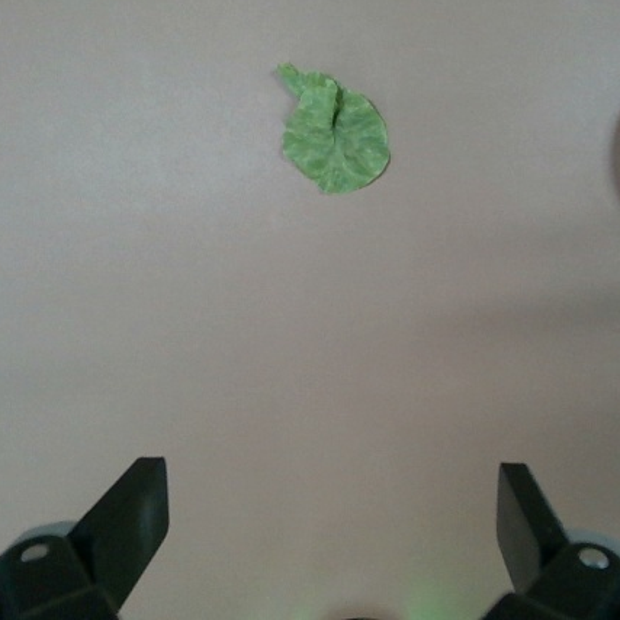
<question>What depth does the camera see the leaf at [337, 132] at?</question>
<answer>About 60.0 centimetres.</answer>
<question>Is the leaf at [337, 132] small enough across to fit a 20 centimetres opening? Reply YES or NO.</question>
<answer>YES.</answer>
